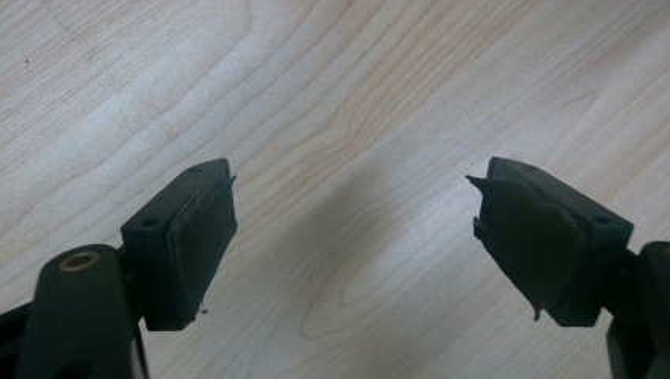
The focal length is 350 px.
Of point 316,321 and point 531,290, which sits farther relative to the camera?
point 316,321

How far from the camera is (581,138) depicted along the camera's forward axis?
0.528 feet

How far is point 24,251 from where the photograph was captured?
0.466 feet

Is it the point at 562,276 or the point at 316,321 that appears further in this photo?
the point at 316,321

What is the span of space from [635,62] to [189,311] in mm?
216

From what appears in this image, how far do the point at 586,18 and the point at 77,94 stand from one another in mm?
234

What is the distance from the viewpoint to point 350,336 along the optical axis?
15.1cm

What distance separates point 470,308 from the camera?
15.5cm

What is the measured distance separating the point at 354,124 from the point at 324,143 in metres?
0.016

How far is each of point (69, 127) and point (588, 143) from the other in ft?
0.763

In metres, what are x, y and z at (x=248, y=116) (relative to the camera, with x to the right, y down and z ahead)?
(-0.038, -0.032, 0.150)

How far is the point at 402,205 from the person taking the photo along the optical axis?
154 millimetres

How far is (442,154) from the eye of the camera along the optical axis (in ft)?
0.511

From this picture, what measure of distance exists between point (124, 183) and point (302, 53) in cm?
9.5

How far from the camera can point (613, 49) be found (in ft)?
0.535

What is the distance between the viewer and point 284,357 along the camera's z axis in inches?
5.85

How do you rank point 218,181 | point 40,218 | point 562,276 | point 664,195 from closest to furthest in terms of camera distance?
point 562,276
point 218,181
point 40,218
point 664,195

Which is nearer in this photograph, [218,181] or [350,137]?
[218,181]

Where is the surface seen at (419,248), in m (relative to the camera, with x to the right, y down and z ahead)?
(0.038, 0.026, 0.154)

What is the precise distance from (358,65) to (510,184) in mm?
91

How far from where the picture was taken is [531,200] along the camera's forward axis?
0.083 metres

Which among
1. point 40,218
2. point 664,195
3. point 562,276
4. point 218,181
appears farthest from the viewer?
point 664,195

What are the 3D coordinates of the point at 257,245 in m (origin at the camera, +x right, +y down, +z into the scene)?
(-0.033, 0.024, 0.149)
